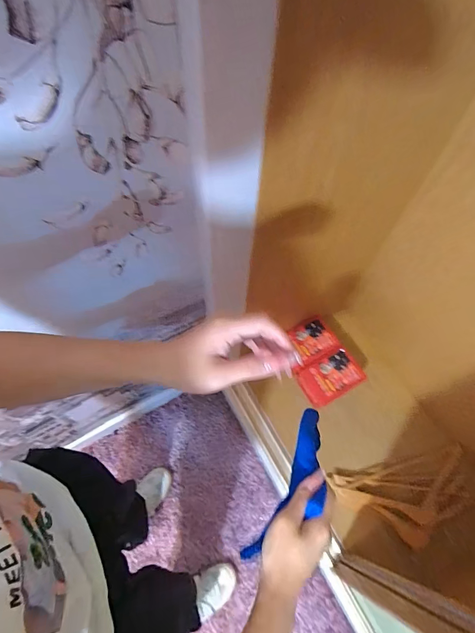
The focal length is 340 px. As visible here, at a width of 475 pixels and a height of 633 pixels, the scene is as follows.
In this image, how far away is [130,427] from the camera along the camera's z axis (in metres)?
1.23

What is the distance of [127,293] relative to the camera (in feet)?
2.09

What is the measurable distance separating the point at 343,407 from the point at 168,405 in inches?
24.78

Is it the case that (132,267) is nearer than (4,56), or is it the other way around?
(4,56)

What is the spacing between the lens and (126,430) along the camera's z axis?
1228mm

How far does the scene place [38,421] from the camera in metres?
0.89

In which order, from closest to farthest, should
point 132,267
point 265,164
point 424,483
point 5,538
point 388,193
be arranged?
1. point 5,538
2. point 265,164
3. point 132,267
4. point 388,193
5. point 424,483

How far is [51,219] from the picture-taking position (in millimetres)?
439

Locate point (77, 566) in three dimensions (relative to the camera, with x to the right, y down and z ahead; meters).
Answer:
(-0.148, 0.231, 0.339)

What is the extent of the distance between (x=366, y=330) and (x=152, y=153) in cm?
102.1

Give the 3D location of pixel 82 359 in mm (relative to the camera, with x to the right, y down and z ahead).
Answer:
(-143, 37, 317)

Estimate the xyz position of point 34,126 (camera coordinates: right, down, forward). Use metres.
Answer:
(-0.212, -0.201, 0.336)

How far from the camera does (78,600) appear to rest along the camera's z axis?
314 mm

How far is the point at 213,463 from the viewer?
1202 mm

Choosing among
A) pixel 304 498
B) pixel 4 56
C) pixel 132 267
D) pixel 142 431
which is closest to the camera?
pixel 4 56

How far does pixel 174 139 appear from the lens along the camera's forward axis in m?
0.42

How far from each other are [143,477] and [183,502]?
0.512ft

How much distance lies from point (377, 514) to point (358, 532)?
9.0 centimetres

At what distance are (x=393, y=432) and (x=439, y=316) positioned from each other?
0.41 meters

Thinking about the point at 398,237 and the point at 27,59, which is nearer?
the point at 27,59

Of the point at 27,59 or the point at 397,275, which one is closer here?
the point at 27,59

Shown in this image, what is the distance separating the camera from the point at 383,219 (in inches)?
33.66

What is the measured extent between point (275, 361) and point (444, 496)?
42.33 inches
